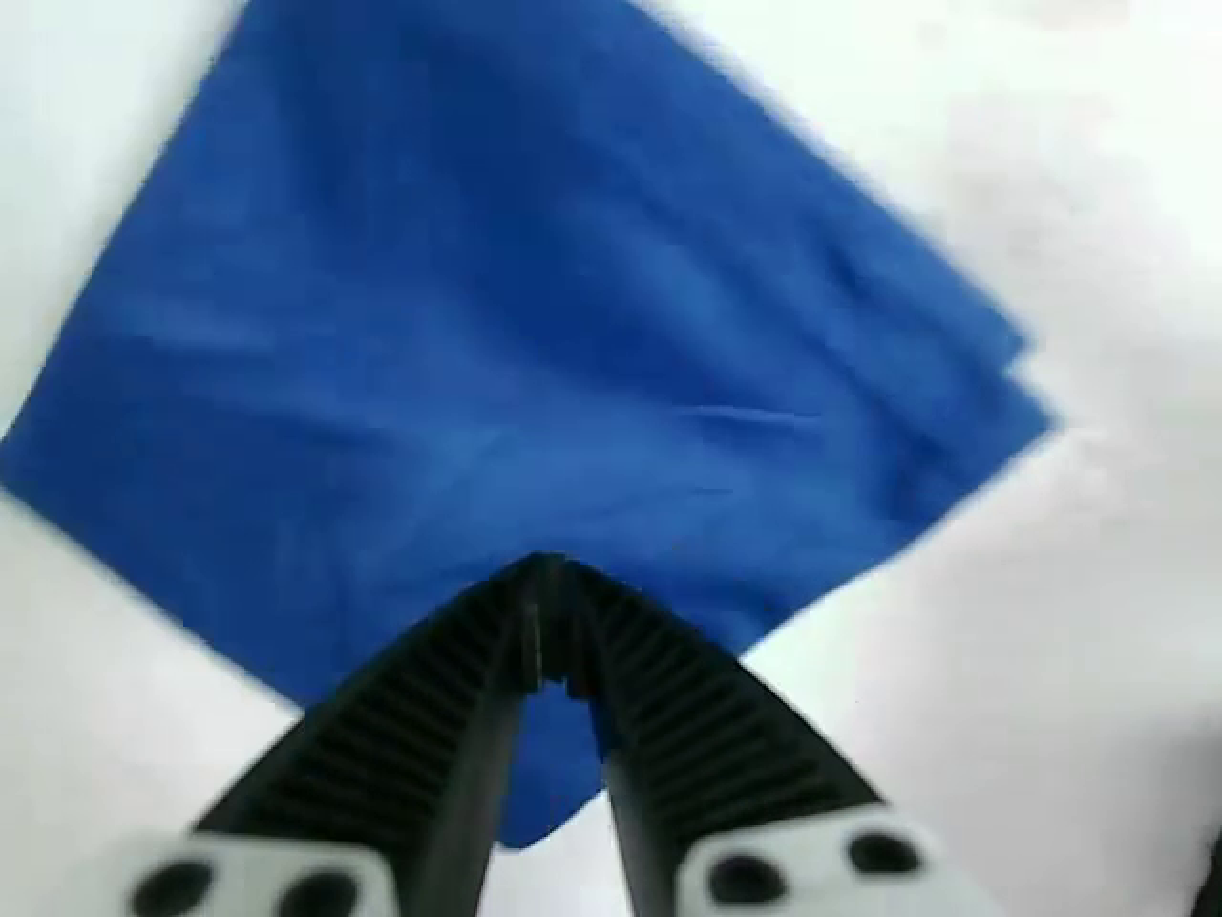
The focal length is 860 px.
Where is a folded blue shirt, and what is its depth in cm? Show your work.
Pixel: (535, 325)
Edge pixels: (174, 135), (795, 610)
Size in pixels = √((795 − 174)² + (610 − 135)²) = 782 px
Actual size ≈ 17.0 cm
Distance from the camera = focal length × actual size ÷ size in pixels = 860 × 17.0 ÷ 782 = 18.7 cm
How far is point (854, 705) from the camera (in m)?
0.221
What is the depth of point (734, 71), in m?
0.167
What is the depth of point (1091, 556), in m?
0.205
